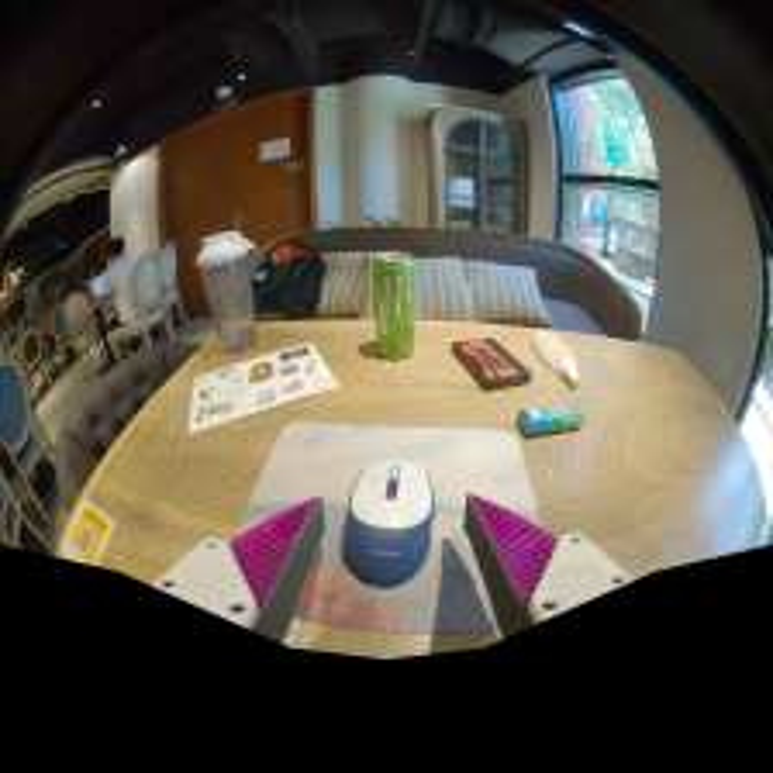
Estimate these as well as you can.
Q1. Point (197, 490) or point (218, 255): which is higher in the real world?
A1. Point (218, 255).

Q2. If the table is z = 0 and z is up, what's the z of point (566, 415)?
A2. Roughly 2.0 cm.

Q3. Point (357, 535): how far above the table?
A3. Roughly 3.7 cm.

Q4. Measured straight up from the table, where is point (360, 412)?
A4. Roughly 0.0 cm.

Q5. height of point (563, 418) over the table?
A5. Roughly 1.9 cm.

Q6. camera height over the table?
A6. Roughly 22.8 cm.

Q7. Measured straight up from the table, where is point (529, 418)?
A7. Roughly 2.0 cm.

